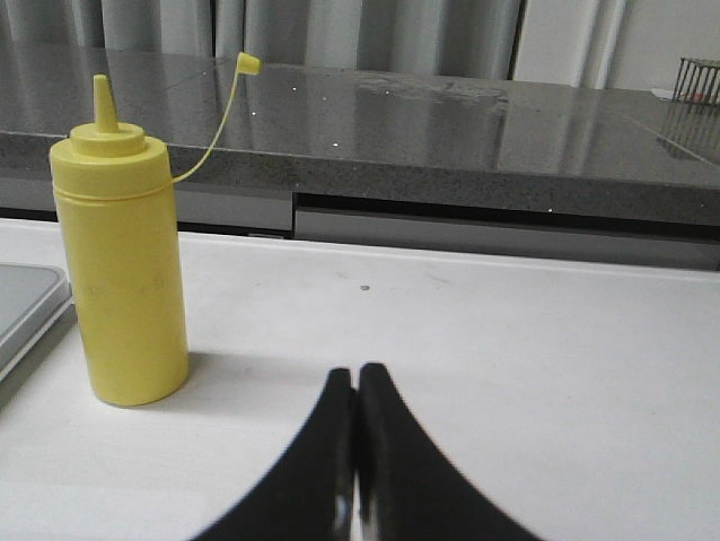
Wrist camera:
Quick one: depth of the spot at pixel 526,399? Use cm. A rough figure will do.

About 40 centimetres.

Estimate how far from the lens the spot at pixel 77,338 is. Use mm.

About 419 millimetres.

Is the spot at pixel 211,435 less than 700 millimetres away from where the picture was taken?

Yes.

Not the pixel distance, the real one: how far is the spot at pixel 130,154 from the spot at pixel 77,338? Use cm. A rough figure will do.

About 19 centimetres.

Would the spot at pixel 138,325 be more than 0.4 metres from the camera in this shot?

No.

